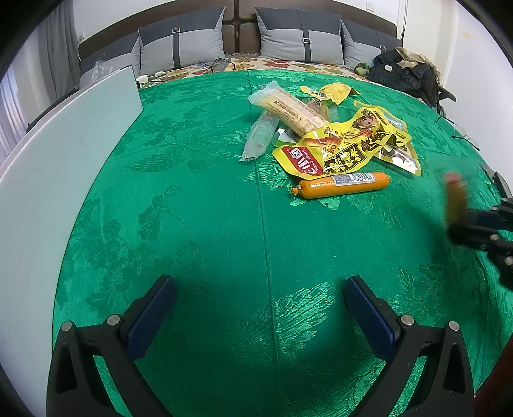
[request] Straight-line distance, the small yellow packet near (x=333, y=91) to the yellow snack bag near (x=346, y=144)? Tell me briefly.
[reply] Just about 198 millimeters.
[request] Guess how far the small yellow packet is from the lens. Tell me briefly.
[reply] 280 millimeters or so.
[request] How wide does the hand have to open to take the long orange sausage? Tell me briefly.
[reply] Around 17 millimeters across.
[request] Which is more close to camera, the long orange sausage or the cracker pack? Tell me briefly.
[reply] Should be the long orange sausage.
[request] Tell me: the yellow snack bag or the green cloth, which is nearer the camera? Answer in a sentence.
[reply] The green cloth is nearer.
